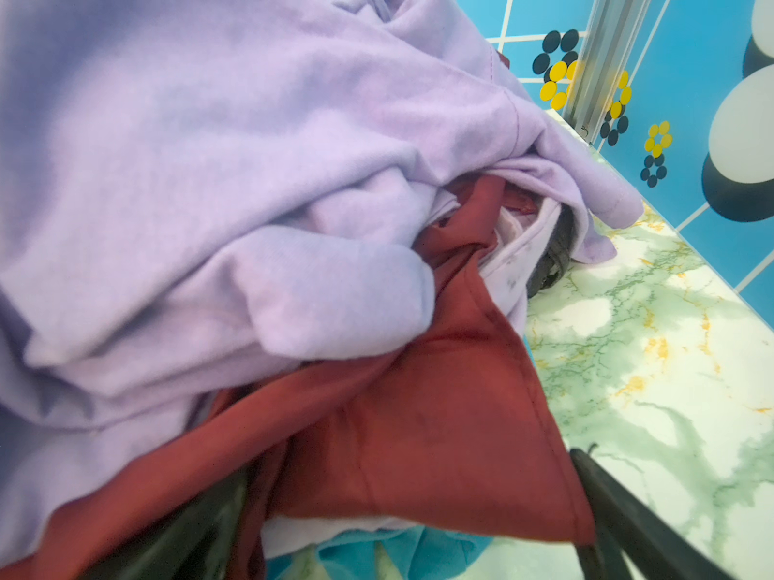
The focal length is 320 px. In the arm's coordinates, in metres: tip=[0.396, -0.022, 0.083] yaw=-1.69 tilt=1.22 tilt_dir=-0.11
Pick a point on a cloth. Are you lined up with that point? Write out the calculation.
Cloth: pixel (430, 554)
Where the gripper would land if lowered straight down: (402, 514)
Offset right in the image ≈ 0.012 m
Offset up in the image ≈ -0.014 m
Image right, in the arm's axes = (cos(yaw), sin(yaw)) = (cos(-1.69), sin(-1.69)) = (-0.119, -0.993)
Image up, in the arm's axes = (-sin(yaw), cos(yaw)) = (0.993, -0.119)
Move = offset right · image right + offset up · image up = 0.012 · (-0.119, -0.993) + (-0.014) · (0.993, -0.119) = (-0.015, -0.010) m
New position = tip + move = (0.396, -0.022) + (-0.015, -0.010) = (0.381, -0.032) m
Length of the move = √((-0.015)² + (-0.010)²) = 0.018 m
Lined up (within 0.02 m)? 0.018 < 0.02, so yes
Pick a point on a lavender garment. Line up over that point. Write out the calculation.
Lavender garment: pixel (181, 170)
Where the gripper would land if lowered straight down: (402, 514)
Offset right in the image ≈ -0.042 m
Offset up in the image ≈ 0.034 m
Image right, in the arm's axes = (cos(yaw), sin(yaw)) = (cos(-1.69), sin(-1.69)) = (-0.119, -0.993)
Image up, in the arm's axes = (-sin(yaw), cos(yaw)) = (0.993, -0.119)
Move = offset right · image right + offset up · image up = -0.042 · (-0.119, -0.993) + 0.034 · (0.993, -0.119) = (0.039, 0.038) m
New position = tip + move = (0.396, -0.022) + (0.039, 0.038) = (0.435, 0.016) m
Length of the move = √(0.039² + 0.038²) = 0.054 m
Lined up already (within 0.02 m)? 0.054 ≥ 0.02, so no
